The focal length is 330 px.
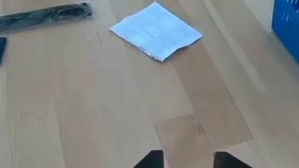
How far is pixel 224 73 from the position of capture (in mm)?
382

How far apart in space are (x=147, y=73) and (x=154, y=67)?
0.013 metres

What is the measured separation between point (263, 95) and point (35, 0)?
12.91 inches

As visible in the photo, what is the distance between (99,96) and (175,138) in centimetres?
9.5

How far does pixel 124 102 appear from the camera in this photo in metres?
0.350

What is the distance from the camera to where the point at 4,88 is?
0.358m

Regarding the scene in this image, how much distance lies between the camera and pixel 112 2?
46.4 cm

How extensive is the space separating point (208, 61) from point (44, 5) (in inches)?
9.27

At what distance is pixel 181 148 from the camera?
0.314 meters

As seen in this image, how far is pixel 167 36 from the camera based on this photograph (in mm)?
418

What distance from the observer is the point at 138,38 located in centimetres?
41.6

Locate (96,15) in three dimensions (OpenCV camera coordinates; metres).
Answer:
(-0.070, -0.091, 0.445)

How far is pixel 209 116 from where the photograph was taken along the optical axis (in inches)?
13.41

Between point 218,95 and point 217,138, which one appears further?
point 218,95

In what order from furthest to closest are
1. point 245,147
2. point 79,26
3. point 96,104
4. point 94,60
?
point 79,26 > point 94,60 > point 96,104 > point 245,147

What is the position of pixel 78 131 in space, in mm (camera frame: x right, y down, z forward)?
(-71, 48, 325)

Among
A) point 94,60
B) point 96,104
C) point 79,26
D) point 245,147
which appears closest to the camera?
point 245,147

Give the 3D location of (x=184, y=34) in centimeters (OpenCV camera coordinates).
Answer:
(4.6, -6.3, 42.3)

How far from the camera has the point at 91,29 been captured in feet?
1.394

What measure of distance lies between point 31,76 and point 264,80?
267 mm

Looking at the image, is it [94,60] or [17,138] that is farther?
[94,60]

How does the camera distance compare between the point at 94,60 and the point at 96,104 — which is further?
the point at 94,60
